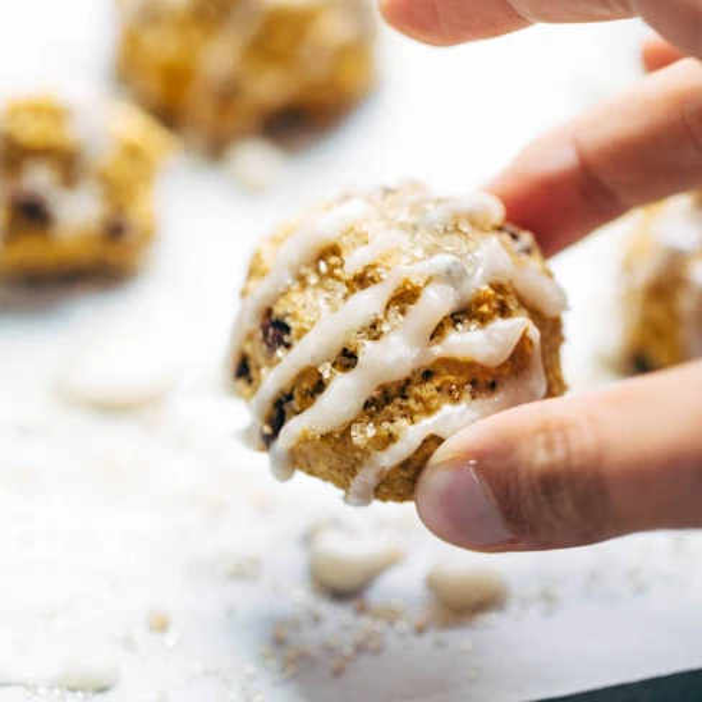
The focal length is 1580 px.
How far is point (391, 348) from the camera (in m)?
0.194
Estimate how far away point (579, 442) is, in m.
0.178
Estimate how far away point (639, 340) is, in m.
0.270
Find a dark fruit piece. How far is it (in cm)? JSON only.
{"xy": [275, 334], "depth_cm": 20.6}
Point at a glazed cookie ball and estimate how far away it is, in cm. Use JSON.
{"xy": [391, 334], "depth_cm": 19.5}
